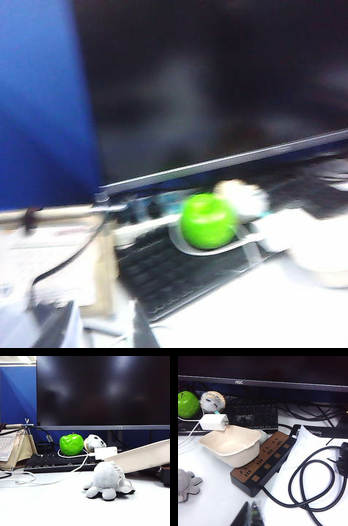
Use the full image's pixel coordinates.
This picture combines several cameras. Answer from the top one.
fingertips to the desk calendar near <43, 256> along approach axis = 275 mm
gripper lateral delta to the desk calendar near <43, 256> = 119 mm left
